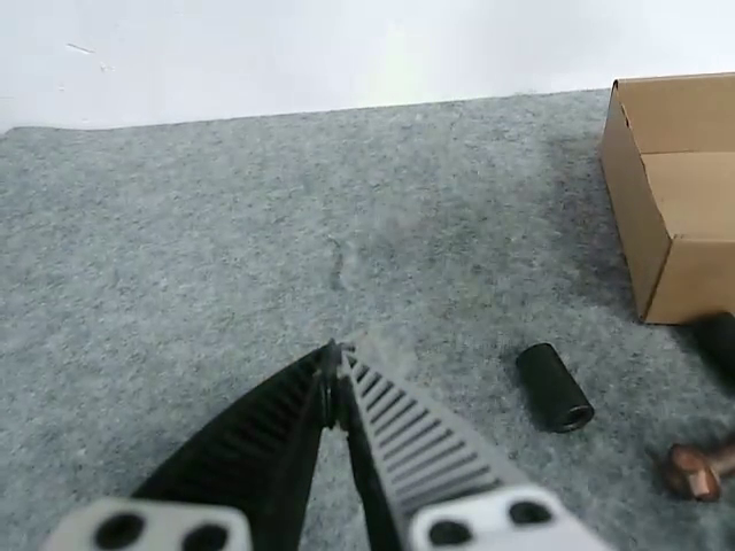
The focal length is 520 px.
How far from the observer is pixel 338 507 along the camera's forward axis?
0.644 ft

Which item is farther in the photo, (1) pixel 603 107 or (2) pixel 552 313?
(1) pixel 603 107

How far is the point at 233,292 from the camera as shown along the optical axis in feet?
0.968

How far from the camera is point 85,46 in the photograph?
1.433ft

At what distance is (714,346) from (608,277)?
0.201 feet

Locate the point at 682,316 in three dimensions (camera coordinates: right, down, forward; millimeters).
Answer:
(137, 18, 227)

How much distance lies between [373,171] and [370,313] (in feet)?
0.447

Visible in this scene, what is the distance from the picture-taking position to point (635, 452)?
0.639ft

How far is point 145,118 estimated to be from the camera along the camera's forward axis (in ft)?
1.562

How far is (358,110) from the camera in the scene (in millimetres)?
439

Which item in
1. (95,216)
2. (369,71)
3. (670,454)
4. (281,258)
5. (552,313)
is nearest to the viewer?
(670,454)

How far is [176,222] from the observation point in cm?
35.6

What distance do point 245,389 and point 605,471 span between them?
6.11 inches

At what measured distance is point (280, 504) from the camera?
8.1cm

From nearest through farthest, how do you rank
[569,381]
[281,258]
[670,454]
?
[670,454], [569,381], [281,258]

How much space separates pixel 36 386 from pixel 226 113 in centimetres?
28.4

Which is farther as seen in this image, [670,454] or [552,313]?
[552,313]

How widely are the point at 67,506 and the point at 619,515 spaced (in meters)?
0.214

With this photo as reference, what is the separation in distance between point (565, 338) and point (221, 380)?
0.534 ft

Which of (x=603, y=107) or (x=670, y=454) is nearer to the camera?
(x=670, y=454)

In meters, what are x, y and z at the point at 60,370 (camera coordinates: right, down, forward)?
(-0.160, 0.049, 0.270)

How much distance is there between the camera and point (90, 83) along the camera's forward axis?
46.0 centimetres

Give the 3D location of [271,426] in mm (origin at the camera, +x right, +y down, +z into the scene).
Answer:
(-18, 28, 98)
